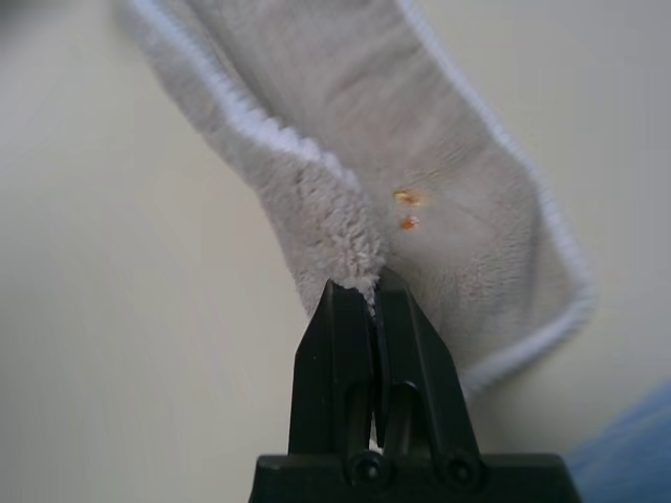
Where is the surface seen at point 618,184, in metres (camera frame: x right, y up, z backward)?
(0.120, 0.028, -0.171)

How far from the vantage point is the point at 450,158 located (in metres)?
0.159

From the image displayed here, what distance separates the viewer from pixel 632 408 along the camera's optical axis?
162 mm

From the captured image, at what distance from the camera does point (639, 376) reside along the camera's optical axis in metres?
0.164

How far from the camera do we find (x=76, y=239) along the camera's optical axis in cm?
23.6

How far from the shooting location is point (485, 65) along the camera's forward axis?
0.610 ft

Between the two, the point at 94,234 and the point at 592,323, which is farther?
the point at 94,234

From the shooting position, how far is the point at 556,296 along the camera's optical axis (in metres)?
0.154

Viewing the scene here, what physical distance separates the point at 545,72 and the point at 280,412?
195 millimetres

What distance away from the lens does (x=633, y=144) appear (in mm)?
171

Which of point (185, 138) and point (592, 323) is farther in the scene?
point (185, 138)

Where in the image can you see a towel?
[440,179]

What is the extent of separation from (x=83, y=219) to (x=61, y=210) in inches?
0.71

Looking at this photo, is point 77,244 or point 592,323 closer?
point 592,323

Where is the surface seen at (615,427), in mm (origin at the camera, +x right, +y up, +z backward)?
(114, -70, -162)

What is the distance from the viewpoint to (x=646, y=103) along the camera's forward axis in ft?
0.563

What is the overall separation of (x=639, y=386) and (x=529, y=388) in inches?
1.65
